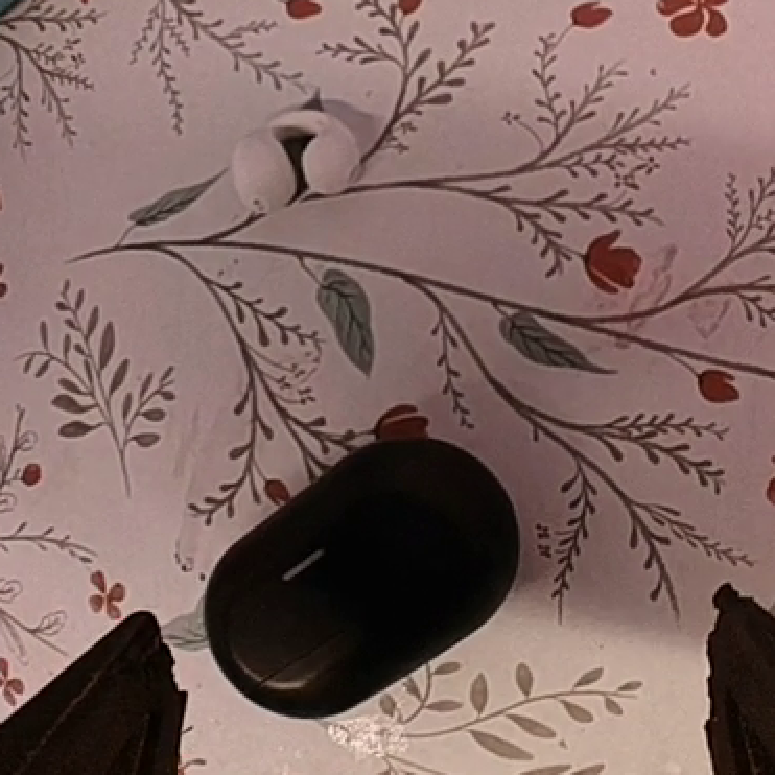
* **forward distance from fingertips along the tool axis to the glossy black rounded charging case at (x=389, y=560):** 2.1 centimeters
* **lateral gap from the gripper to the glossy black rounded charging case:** left by 0.8 centimeters
